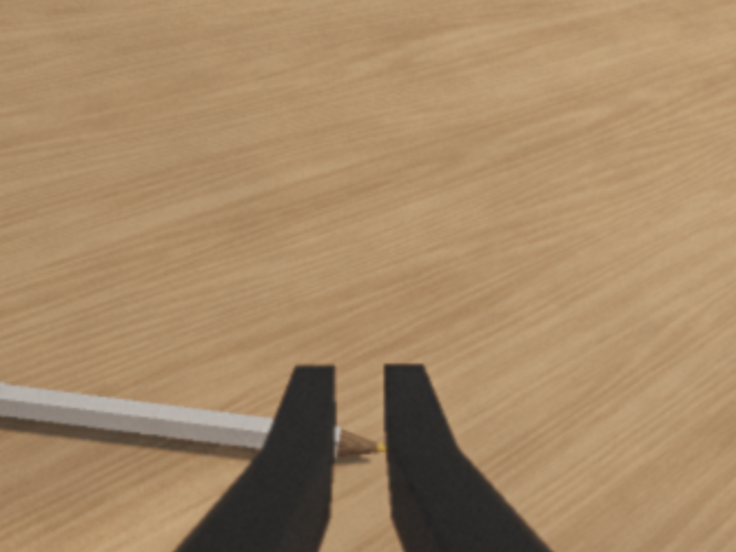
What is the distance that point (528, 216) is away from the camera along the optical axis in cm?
27.8

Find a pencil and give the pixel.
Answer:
(129, 415)

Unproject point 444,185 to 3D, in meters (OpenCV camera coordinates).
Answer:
(0.028, -0.033, 0.284)

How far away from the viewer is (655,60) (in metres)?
0.39

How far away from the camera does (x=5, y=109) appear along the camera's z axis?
279 millimetres

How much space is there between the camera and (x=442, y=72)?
347 mm

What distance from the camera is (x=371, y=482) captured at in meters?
0.19

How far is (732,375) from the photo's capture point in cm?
23.4

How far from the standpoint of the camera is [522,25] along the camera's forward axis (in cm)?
39.6

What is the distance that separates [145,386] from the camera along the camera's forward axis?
202 millimetres
